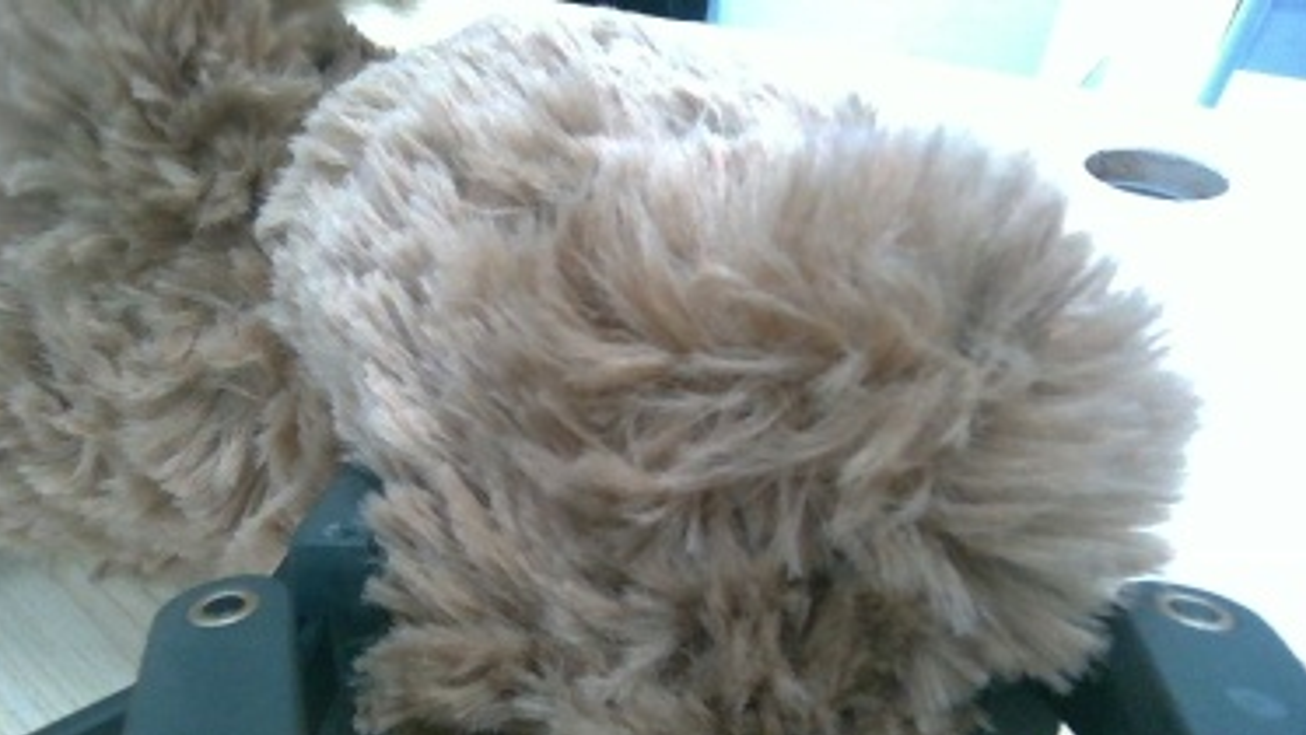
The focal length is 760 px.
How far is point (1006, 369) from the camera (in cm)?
6.7
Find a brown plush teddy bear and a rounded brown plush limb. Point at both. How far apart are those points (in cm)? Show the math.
Brown plush teddy bear: at (709, 334), depth ≈ 6.9 cm
Rounded brown plush limb: at (765, 411), depth ≈ 6.8 cm
Offset in the image plane ≈ 0.8 cm
Depth offset = 6.9 - 6.8 = 0.1 cm
Straight-line distance = sqrt(offset in the image plane^2 + depth offset^2) = sqrt(0.8^2 + 0.1^2) = 0.8 cm
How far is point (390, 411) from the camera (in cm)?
7.5
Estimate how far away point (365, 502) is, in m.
0.08
